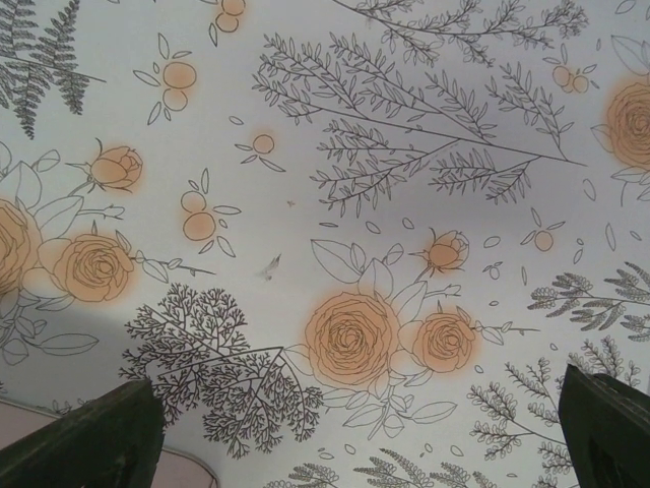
[request] Camera distance of the point at [621, 204]?
[reply] roughly 0.196 meters
[request] What's the z-distance of the point at [224, 235] from the camera?
[reply] roughly 0.181 meters
[request] From where this photo was taken, how far away is the point at [466, 300]?
[reply] roughly 0.189 meters
[request] Camera-to-point at [22, 349] range?
[reply] roughly 0.174 meters
[request] What's the spatial distance between the point at [219, 281] and the point at [537, 49]?
[reply] roughly 0.176 meters
[request] Please report the distance between the lens and the point at [537, 49].
[reply] roughly 0.194 meters
